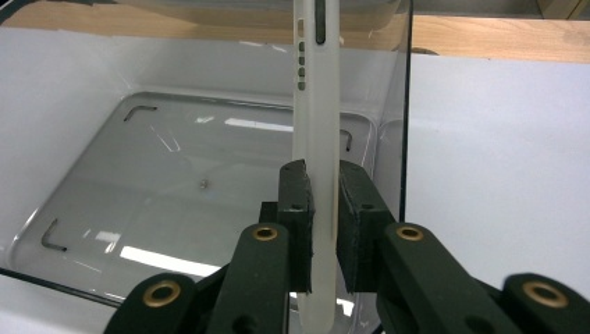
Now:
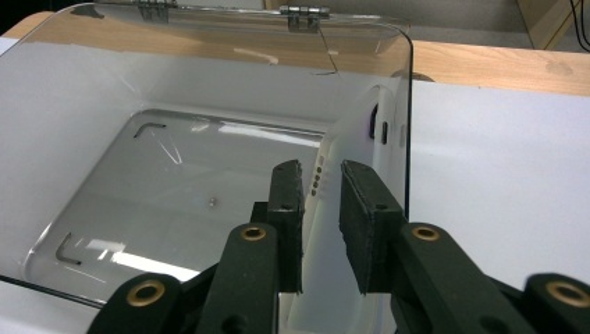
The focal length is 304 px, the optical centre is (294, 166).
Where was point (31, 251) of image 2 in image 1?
[16, 237]
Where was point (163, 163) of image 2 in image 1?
[154, 146]
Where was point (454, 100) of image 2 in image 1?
[461, 74]
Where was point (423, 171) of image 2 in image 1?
[429, 148]
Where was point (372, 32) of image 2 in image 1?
out of view
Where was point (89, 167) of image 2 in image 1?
[78, 152]
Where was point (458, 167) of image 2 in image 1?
[466, 143]
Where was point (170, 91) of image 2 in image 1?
[162, 73]
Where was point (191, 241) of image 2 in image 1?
[181, 225]
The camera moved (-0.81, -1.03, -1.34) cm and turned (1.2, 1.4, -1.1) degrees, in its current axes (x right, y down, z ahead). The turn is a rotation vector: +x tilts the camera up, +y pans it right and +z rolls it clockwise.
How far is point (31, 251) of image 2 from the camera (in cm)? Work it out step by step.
Same point in image 1: (16, 237)
Lens distortion: small
Corrected for the turn = (16, 237) rotated by (-1.2, -1.4, 1.1) degrees = (-1, 240)
Shift in x = -1 - 31 = -32 px
Pixels from centre = -1 - 294 = -295 px
Depth = (focal length × move right - pixels from centre × move ahead) / shift = (304 × (-0.81) - (-295) × (-1.34)) / (-32) = (-246.24 - 395.3) / (-32) = -641.54 / (-32) = 20.0 cm
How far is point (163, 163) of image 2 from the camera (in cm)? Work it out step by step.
Same point in image 1: (154, 146)
Lens distortion: small
Corrected for the turn = (154, 146) rotated by (-1.2, -1.4, 1.1) degrees = (145, 149)
Shift in x = 145 - 163 = -18 px
Pixels from centre = 145 - 294 = -149 px
Depth = (focal length × move right - pixels from centre × move ahead) / shift = (304 × (-0.81) - (-149) × (-1.34)) / (-18) = (-246.24 - 199.66) / (-18) = -445.9 / (-18) = 24.8 cm
